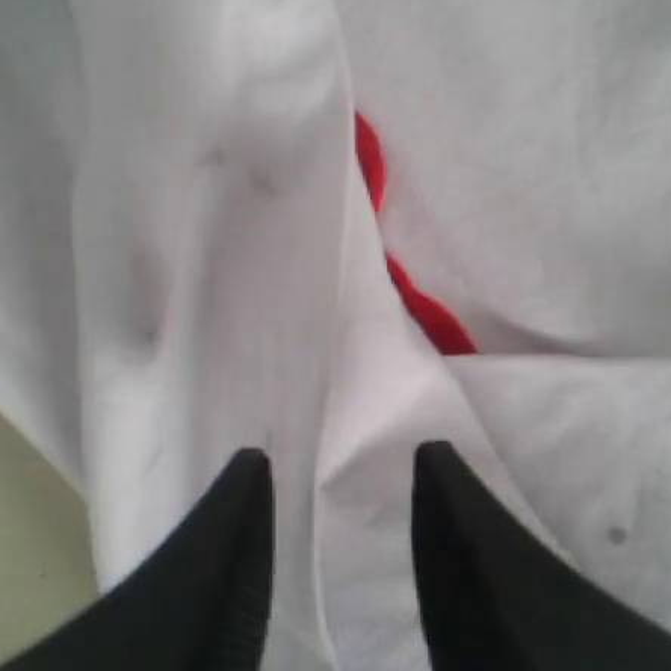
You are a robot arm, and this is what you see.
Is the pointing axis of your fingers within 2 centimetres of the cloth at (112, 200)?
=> no
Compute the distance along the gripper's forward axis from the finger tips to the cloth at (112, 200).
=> 66 millimetres
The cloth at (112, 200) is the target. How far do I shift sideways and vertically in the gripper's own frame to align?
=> left 49 millimetres; up 34 millimetres
